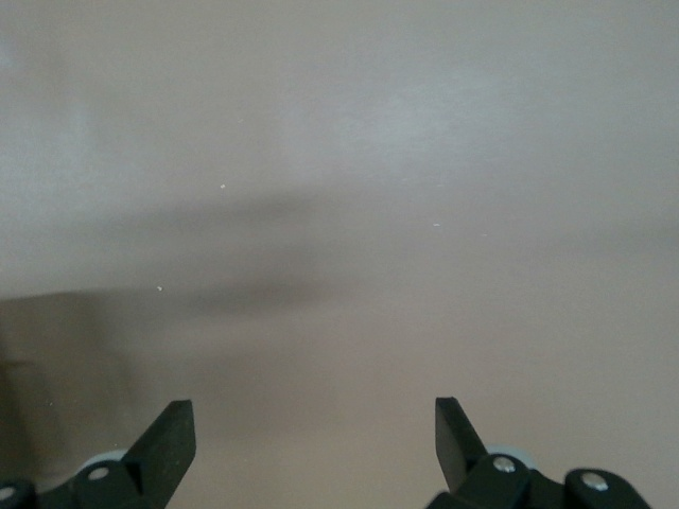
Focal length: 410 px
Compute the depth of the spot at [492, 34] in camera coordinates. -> 440 millimeters
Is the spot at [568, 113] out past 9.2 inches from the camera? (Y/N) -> Y
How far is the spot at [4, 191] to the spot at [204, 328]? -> 284 millimeters
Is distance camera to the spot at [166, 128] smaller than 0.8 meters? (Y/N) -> Y
